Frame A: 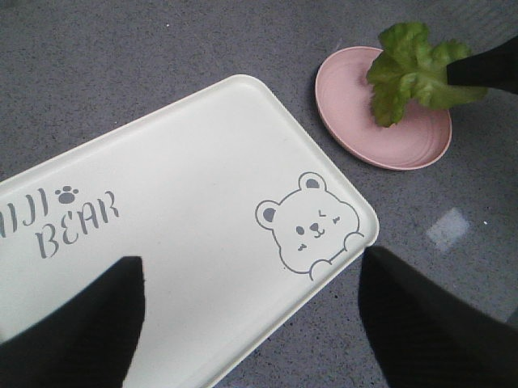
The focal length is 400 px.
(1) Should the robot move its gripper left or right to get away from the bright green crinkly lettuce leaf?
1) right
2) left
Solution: 2
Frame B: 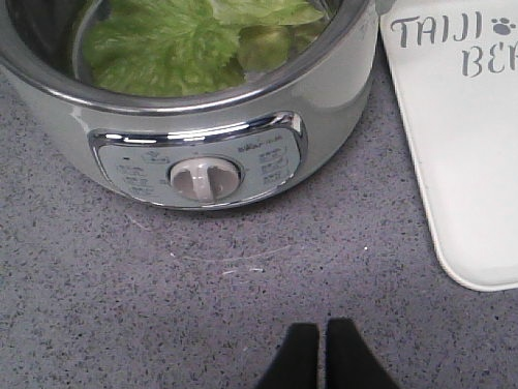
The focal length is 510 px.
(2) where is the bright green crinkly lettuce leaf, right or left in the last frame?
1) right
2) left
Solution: 2
